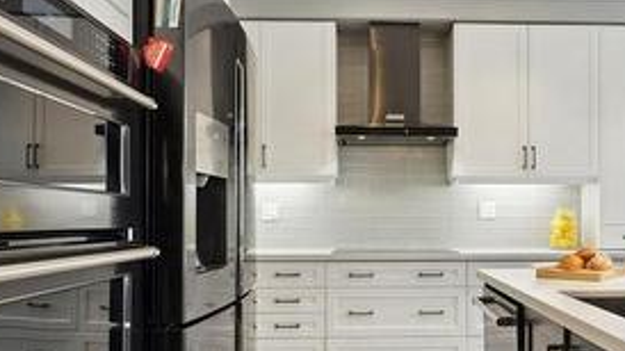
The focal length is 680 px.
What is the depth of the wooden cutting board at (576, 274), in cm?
231.2
